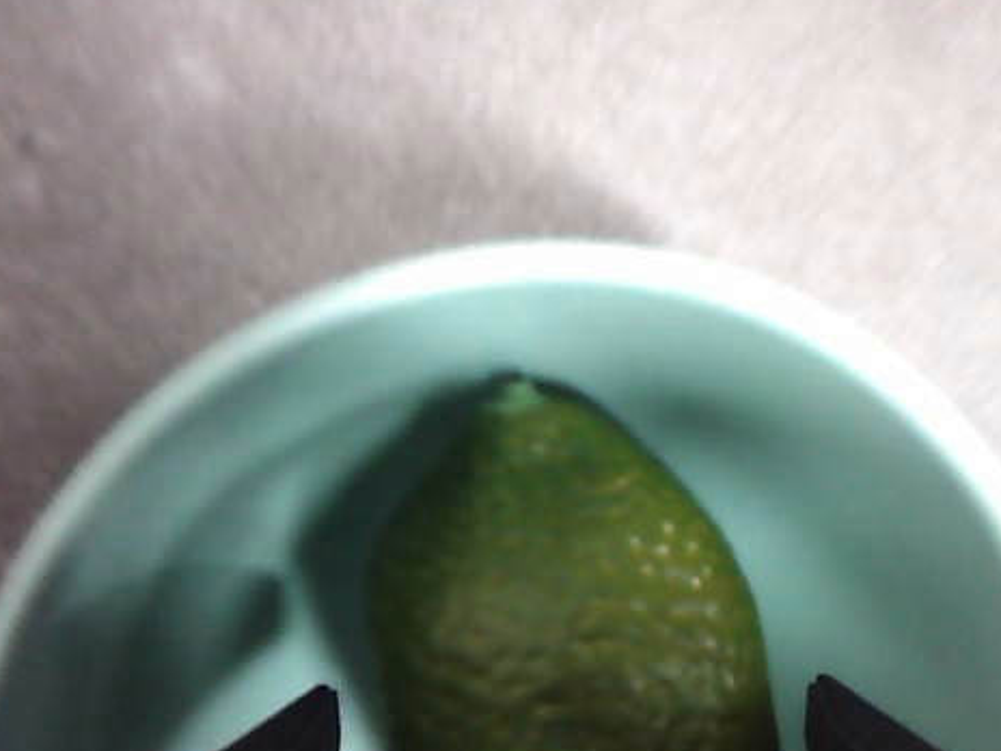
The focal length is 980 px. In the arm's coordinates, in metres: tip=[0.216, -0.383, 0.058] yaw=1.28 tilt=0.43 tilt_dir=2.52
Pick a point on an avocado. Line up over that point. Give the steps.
Avocado: pixel (585, 687)
Where the gripper would land: (585, 709)
Error right in the picture ≈ -0.003 m
Error up in the picture ≈ 0.005 m
Picture right, in the arm's axes = (cos(yaw), sin(yaw)) = (cos(1.28), sin(1.28)) = (0.287, 0.958)
Picture up, in the arm's axes = (-sin(yaw), cos(yaw)) = (-0.958, 0.287)
Move = error right × picture right + error up × picture up = -0.003 × (0.287, 0.958) + 0.005 × (-0.958, 0.287) = (-0.006, -0.001) m
New position = tip + move = (0.216, -0.383) + (-0.006, -0.001) = (0.210, -0.384) m
Length of the move = √((-0.006)² + (-0.001)²) = 0.006 m
Lined up already (within 0.02 m)? 0.006 < 0.02, so yes
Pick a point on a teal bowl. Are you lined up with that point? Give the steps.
Teal bowl: pixel (132, 443)
Where the gripper would land: (585, 709)
Error right in the picture ≈ -0.049 m
Error up in the picture ≈ 0.031 m
Picture right, in the arm's axes = (cos(yaw), sin(yaw)) = (cos(1.28), sin(1.28)) = (0.287, 0.958)
Picture up, in the arm's axes = (-sin(yaw), cos(yaw)) = (-0.958, 0.287)
Move = error right × picture right + error up × picture up = -0.049 × (0.287, 0.958) + 0.031 × (-0.958, 0.287) = (-0.044, -0.038) m
New position = tip + move = (0.216, -0.383) + (-0.044, -0.038) = (0.172, -0.421) m
Length of the move = √((-0.044)² + (-0.038)²) = 0.058 m
Lined up (within 0.02 m)? 0.058 ≥ 0.02, so no
